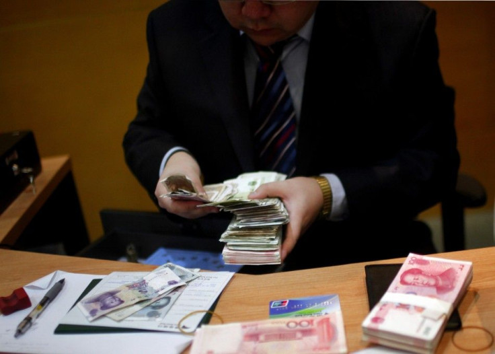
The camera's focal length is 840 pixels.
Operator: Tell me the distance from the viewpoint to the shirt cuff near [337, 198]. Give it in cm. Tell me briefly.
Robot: Roughly 136.8 centimetres.
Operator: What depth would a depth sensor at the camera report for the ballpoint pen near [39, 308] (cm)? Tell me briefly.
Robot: Roughly 108.8 centimetres from the viewpoint.
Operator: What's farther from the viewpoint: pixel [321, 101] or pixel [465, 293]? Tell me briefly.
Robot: Pixel [321, 101] sits farther back.
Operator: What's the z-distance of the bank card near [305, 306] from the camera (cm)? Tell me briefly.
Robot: It's roughly 103.3 centimetres from the lens.
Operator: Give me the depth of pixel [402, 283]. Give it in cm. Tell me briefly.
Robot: That's 101.8 centimetres.
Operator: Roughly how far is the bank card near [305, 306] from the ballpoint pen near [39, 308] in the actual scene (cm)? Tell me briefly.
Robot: They're about 34.6 centimetres apart.
